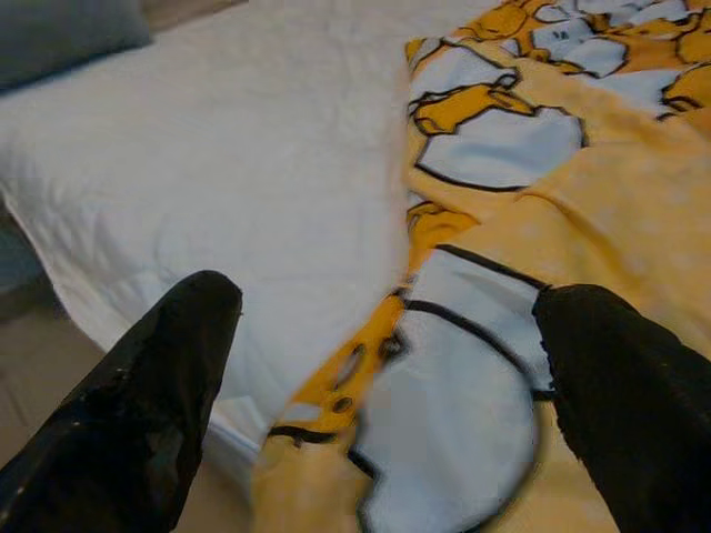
Is it more than 3 centimetres from the camera to the surface at <661, 359>? Yes or no? Answer: yes
between the surface at <240, 272> and the surface at <512, 238> which is further from camera Answer: the surface at <240, 272>
Estimate the camera's range to the surface at <560, 395>. (in cm) Answer: 9.2 centimetres
Looking at this photo, what's the depth of the surface at <393, 460> in cm? Answer: 21.0 centimetres
Report the depth value at the surface at <31, 94>. (in cm) Answer: 82.9 centimetres
I'd like the distance from the camera to the surface at <30, 201>. (in cm) Answer: 61.5 centimetres
How far are the surface at <31, 94> and the surface at <393, 460> from each other in cm? Answer: 96.6 centimetres
